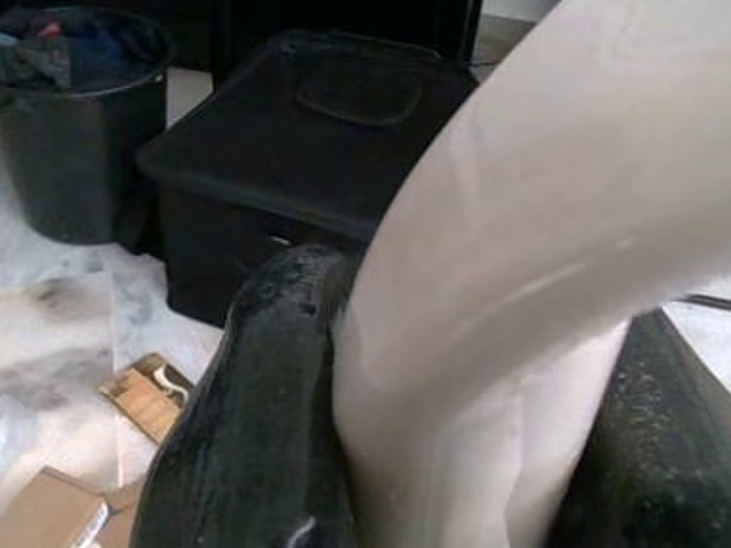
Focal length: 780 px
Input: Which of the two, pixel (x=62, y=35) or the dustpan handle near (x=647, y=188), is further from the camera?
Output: It's pixel (x=62, y=35).
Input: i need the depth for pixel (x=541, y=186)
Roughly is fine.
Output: It's about 7 cm away.
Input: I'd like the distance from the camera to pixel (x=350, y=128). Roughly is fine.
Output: The depth is 100 cm.
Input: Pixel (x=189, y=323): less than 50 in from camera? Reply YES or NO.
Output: YES
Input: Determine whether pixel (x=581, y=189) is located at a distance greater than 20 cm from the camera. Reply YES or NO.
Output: NO
